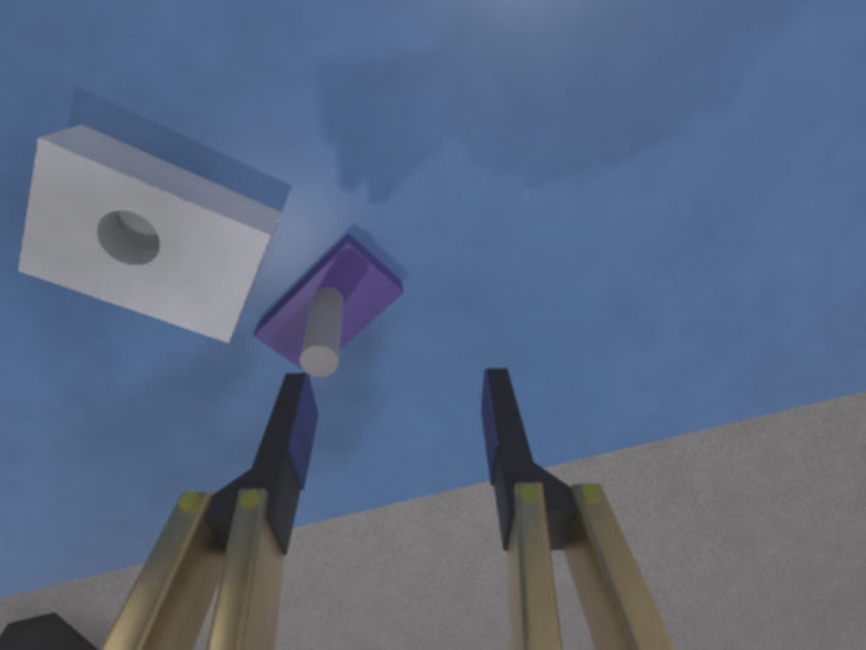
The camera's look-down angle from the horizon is 58°.
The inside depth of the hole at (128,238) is 1.9 centimeters.
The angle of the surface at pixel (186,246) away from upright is 90°.
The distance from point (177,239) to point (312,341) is 7.4 centimeters.
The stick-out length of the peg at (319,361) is 5.5 centimeters.
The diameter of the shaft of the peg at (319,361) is 1.6 centimeters.
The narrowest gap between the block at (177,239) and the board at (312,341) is 1.0 centimeters.
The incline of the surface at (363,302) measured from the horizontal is 0°.
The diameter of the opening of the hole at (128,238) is 2.5 centimeters.
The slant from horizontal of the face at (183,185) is 90°.
